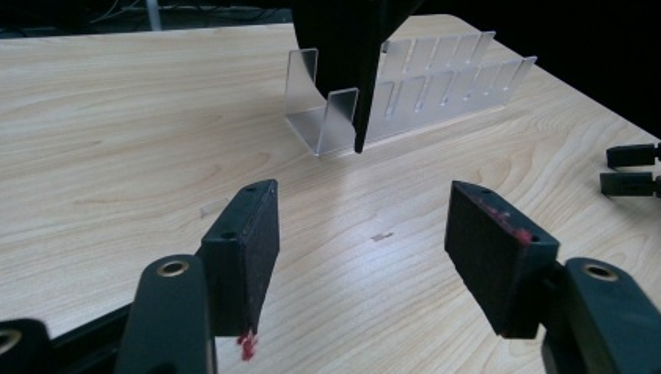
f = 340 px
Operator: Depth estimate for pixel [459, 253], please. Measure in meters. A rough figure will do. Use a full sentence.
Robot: The camera sees pixel [459, 253] at a depth of 0.10 m.
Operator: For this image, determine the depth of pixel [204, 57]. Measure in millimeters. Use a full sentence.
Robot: Relative to the camera, pixel [204, 57] sits at a depth of 380 mm.
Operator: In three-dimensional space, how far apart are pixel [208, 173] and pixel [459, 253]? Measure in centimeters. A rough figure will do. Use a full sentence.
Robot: Measured point to point, pixel [208, 173] and pixel [459, 253] are 22 cm apart.
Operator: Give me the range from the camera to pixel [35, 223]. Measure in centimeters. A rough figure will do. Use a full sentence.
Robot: Along the camera's viewing axis, pixel [35, 223] is 21 cm out.
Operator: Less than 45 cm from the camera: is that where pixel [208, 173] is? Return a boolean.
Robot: True
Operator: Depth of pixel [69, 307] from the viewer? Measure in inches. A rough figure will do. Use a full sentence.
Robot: The z-distance from the camera to pixel [69, 307] is 7 in.
